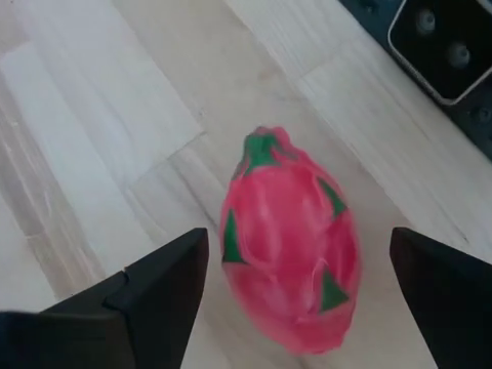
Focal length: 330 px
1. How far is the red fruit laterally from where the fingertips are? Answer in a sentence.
The lateral move that lines the hand up with the red fruit is 0.5 centimeters to the left.
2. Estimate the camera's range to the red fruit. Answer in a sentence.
Seen from the camera, the red fruit lies at a depth of 9.2 centimeters.
